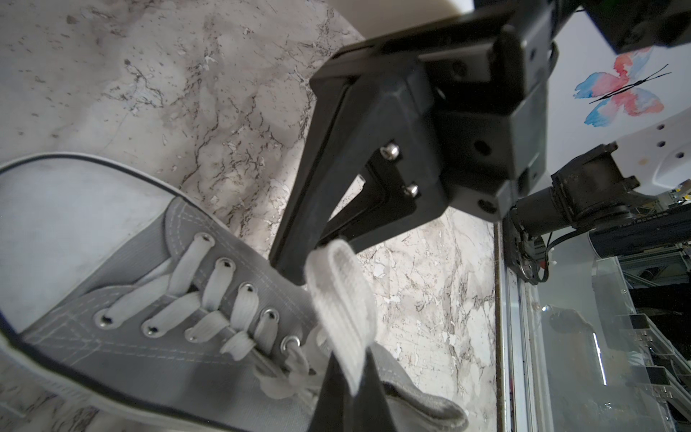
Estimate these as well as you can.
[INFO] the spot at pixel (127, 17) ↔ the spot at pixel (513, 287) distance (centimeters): 48.7
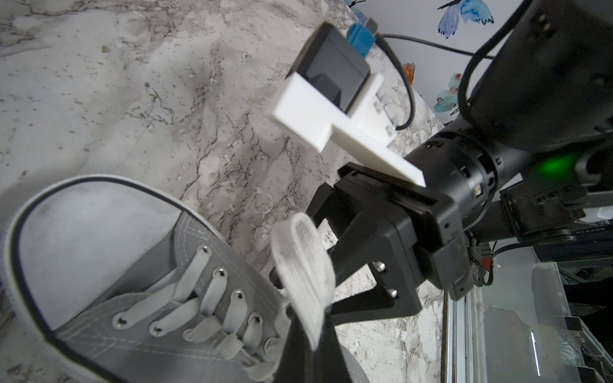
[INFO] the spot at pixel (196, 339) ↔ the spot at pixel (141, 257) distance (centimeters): 5.0
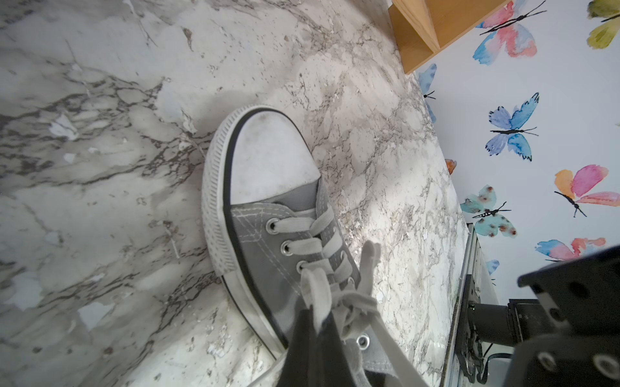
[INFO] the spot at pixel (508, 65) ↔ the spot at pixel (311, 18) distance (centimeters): 50.0
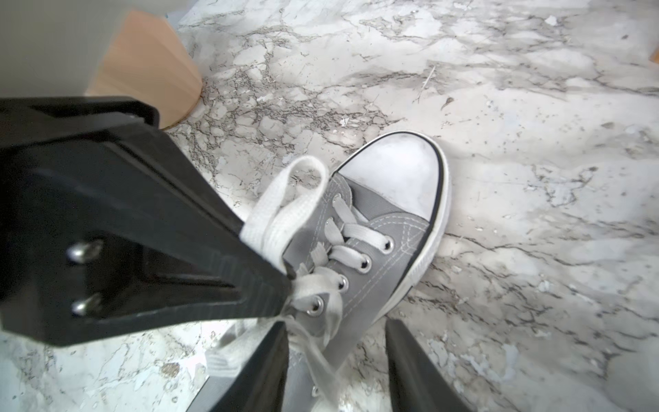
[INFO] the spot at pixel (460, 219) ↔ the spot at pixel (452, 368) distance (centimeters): 8.7
